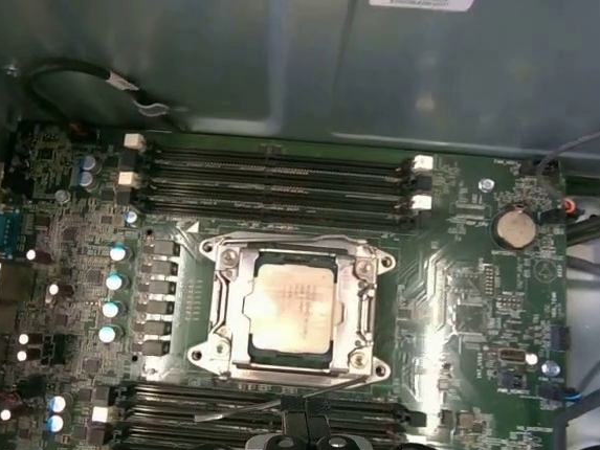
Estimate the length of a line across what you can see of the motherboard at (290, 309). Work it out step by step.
Physical span: about 29.2 cm
Edge pixels: (18, 313), (564, 305)
Span in pixels = sqrt((564 - 18)^2 + (313 - 305)^2) = 546 px
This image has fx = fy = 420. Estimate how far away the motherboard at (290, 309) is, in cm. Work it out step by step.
Distance = focal length * physical span / span in pixels = 420 * 29.2 / 546 = 22.5 cm
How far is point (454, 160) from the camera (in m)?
0.229
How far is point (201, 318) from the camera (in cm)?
21.8
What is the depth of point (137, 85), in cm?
19.5
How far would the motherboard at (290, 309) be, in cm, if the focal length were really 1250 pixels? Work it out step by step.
Distance = focal length * physical span / span in pixels = 1250 * 29.2 / 546 = 66.8 cm
